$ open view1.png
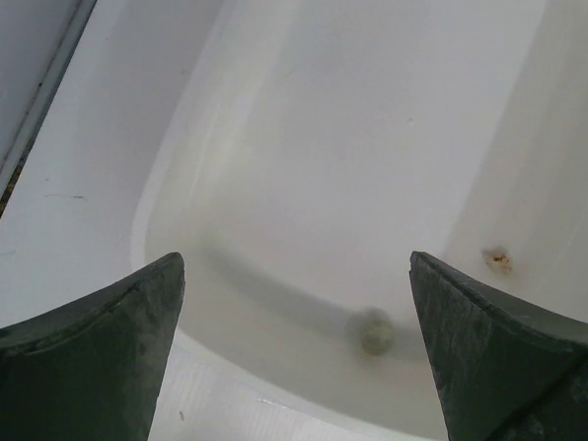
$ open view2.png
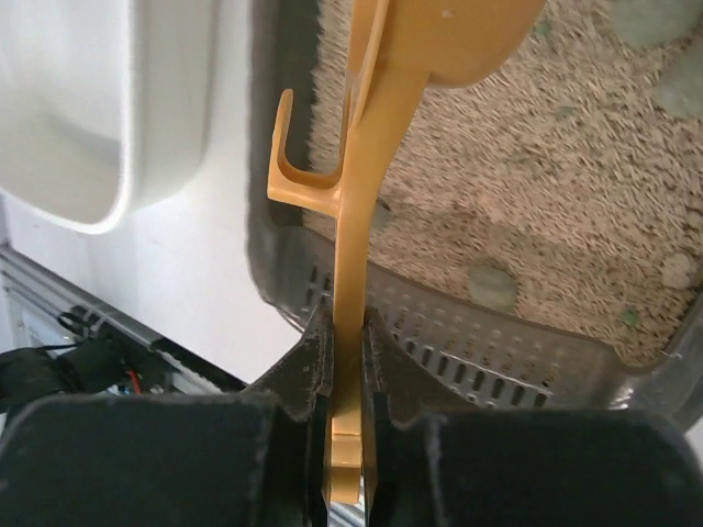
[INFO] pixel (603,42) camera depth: 0.21 meters
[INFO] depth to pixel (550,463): 0.03 meters
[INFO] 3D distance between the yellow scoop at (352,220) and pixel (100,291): 0.55 meters
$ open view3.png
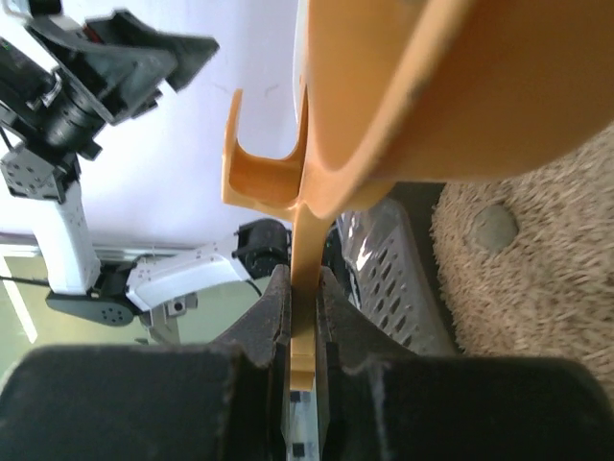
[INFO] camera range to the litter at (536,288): 0.15 meters
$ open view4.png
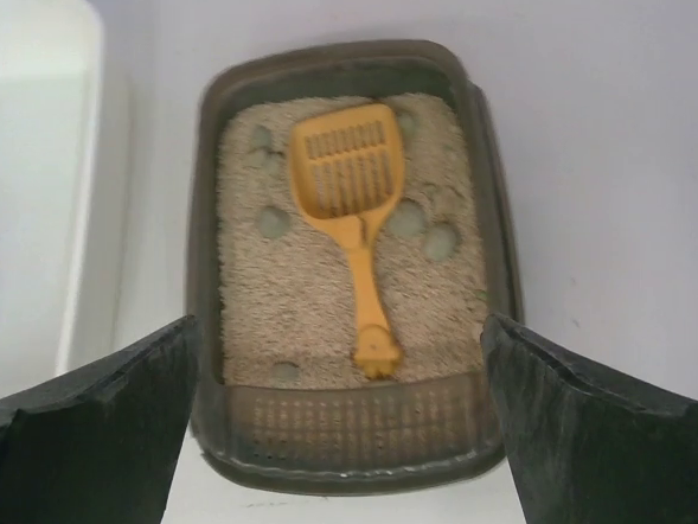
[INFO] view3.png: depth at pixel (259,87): 0.75 meters
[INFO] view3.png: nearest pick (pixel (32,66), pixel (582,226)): pixel (582,226)
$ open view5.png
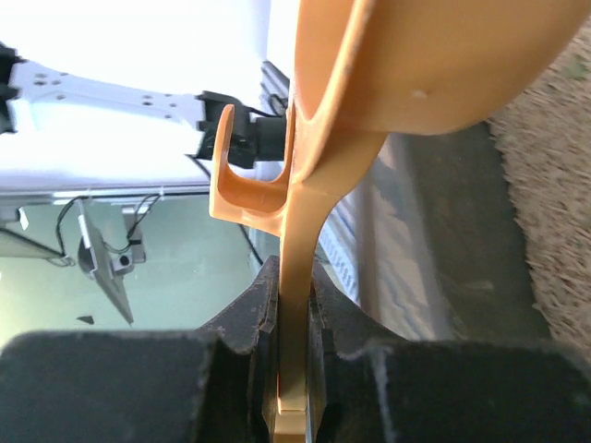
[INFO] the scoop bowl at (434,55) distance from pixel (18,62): 0.47 meters
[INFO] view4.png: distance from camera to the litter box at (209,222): 0.41 meters
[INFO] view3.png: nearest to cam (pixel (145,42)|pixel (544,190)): pixel (544,190)
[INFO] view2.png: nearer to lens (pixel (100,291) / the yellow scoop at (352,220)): the yellow scoop at (352,220)
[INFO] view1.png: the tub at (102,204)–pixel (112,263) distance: 0.05 meters
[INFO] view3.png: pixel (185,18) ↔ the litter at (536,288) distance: 0.72 meters
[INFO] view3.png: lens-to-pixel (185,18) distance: 0.66 meters
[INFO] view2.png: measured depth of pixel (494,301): 0.26 meters
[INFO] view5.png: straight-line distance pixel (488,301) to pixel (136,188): 0.80 meters
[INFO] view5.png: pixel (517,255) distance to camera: 0.17 meters
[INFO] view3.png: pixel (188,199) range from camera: 0.88 meters
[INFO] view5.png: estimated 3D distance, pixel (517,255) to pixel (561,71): 0.08 meters
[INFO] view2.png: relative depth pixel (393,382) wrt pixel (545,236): -0.15 meters
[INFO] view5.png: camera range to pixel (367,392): 0.05 meters
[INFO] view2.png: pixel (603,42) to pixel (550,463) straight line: 0.24 meters
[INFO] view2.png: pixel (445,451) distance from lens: 0.04 meters
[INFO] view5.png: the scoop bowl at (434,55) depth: 0.06 meters
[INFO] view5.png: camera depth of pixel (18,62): 0.38 meters
